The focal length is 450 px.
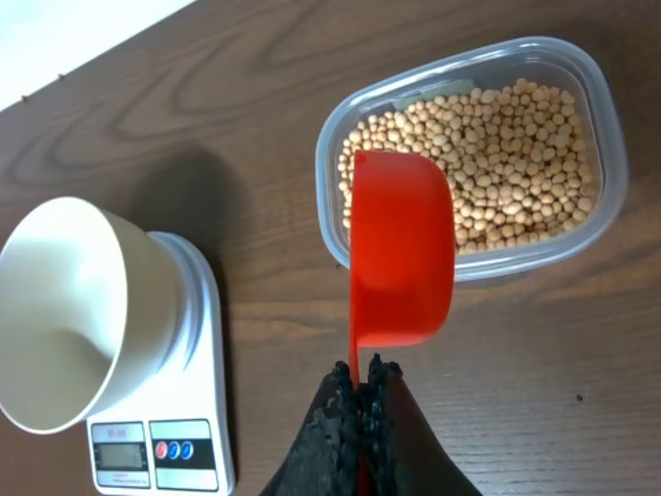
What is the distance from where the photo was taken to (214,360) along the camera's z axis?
35.5 cm

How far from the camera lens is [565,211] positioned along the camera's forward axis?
227 millimetres

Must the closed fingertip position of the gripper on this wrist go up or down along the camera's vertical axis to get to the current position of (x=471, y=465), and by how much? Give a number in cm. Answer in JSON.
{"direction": "down", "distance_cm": 10.1}

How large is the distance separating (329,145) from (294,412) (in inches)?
7.83

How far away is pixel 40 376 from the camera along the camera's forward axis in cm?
36.6

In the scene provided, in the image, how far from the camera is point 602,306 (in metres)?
0.25

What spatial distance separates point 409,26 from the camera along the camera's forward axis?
0.34m

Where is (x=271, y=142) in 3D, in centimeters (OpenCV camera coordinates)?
(-5.0, -9.0, 38.6)

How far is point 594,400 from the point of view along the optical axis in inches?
9.76

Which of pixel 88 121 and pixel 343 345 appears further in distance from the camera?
pixel 88 121

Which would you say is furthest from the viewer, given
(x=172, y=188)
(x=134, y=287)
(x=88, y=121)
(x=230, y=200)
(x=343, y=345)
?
(x=88, y=121)

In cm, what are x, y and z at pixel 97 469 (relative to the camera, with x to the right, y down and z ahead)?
(-20.7, 19.7, 40.5)

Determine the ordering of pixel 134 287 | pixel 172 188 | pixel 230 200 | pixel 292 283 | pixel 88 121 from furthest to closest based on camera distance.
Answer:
pixel 88 121 → pixel 172 188 → pixel 230 200 → pixel 292 283 → pixel 134 287

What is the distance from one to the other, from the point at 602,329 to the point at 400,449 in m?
0.24

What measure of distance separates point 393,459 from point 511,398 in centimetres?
24.0

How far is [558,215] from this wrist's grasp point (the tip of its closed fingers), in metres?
0.19

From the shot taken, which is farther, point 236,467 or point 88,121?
point 88,121

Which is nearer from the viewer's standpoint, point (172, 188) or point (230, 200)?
point (230, 200)

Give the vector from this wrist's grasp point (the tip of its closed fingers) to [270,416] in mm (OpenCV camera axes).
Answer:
(-50, 96, 252)

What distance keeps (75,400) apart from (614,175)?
0.39m

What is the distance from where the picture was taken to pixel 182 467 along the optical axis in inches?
14.15

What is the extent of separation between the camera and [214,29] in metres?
0.44

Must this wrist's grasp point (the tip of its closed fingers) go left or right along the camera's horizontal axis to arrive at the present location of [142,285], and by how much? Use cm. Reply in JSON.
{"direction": "left", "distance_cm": 13.0}

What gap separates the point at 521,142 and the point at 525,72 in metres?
0.04

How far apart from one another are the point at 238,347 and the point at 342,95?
0.22m

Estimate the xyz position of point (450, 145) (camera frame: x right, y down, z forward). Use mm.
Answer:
(69, -59, 254)

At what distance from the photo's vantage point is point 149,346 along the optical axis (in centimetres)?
31.8
